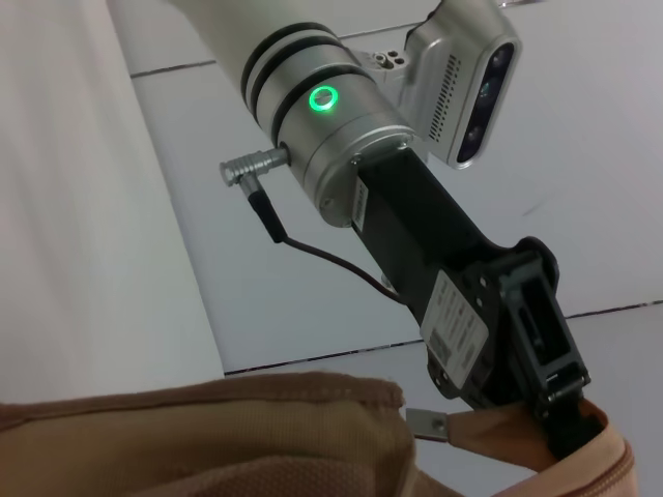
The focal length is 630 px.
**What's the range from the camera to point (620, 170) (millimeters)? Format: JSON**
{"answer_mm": 732}

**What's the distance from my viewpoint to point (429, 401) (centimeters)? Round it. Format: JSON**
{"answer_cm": 77}

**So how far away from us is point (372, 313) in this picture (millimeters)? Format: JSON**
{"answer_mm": 816}

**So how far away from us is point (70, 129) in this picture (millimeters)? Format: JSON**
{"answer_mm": 497}

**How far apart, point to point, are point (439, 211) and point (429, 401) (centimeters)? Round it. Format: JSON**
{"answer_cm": 58}

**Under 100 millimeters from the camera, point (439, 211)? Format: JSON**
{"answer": false}

